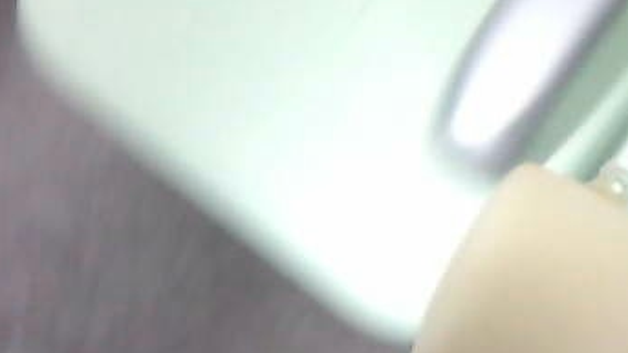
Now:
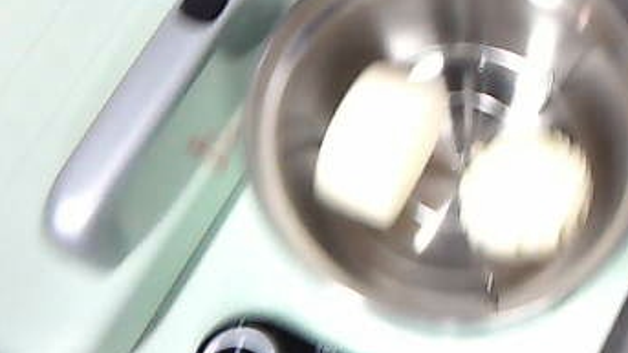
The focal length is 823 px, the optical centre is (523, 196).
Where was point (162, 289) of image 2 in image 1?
hidden
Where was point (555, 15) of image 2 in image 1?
out of view
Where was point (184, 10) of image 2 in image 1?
out of view
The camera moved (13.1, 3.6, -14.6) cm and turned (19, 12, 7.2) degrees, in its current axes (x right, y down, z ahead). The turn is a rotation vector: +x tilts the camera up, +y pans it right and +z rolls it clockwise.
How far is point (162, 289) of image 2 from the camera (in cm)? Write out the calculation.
Match in image 1: hidden, so can't triangulate
Depth by eye ≈ 36.3 cm
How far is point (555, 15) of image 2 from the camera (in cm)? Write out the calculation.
Match in image 1: out of view, so can't triangulate
Depth by eye ≈ 31.7 cm
